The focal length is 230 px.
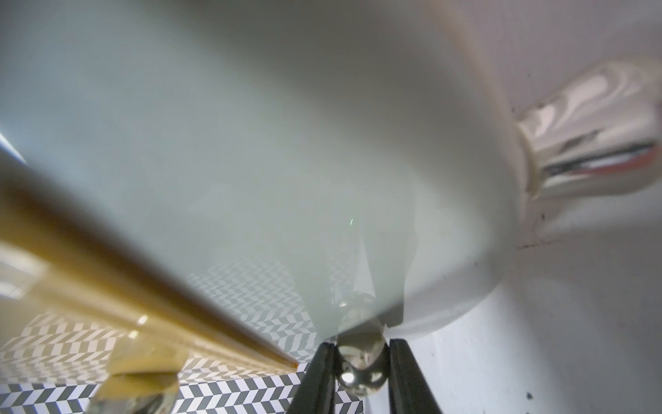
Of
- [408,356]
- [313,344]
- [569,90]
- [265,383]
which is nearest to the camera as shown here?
[569,90]

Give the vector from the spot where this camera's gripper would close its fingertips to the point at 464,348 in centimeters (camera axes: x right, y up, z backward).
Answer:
(5.7, -1.2, -2.2)

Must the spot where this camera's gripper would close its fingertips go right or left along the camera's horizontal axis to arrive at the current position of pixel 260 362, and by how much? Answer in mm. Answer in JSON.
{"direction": "left", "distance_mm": 40}

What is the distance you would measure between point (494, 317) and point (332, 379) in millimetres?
70

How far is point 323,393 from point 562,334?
74 mm

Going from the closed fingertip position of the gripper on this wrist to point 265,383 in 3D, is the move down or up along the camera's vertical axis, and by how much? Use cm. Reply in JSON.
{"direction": "down", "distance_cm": 34.3}

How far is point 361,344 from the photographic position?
0.277 feet

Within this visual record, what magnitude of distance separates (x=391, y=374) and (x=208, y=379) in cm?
11.8

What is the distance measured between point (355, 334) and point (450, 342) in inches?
2.73

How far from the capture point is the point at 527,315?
0.267ft

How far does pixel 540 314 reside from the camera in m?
0.08

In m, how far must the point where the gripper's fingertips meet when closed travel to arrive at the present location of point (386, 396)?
0.26

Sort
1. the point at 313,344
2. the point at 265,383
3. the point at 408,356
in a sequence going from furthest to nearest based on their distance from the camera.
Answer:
the point at 265,383, the point at 313,344, the point at 408,356

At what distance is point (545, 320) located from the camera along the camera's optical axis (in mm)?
75

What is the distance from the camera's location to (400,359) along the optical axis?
7.8 centimetres

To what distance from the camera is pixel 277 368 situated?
0.357ft

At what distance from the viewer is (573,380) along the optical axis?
6.8 cm

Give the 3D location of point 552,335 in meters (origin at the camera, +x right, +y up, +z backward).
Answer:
(0.067, -0.036, -0.073)

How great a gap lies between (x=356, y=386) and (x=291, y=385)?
1.992ft

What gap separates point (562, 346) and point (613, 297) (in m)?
0.02

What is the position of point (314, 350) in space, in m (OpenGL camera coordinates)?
(-0.012, -0.058, -0.105)

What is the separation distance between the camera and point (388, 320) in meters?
0.09

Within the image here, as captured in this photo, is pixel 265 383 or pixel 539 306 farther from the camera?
pixel 265 383

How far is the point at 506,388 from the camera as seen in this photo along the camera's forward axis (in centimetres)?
9.2

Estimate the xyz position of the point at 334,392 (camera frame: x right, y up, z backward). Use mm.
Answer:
(-2, -61, -85)

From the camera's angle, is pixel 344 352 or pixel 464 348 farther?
pixel 464 348
